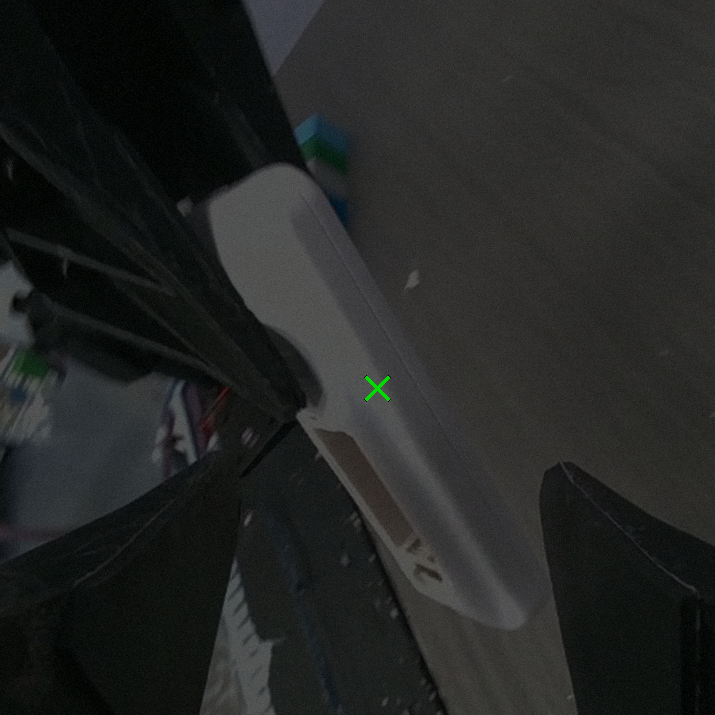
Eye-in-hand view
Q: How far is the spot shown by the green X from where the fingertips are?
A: About 0.017m.
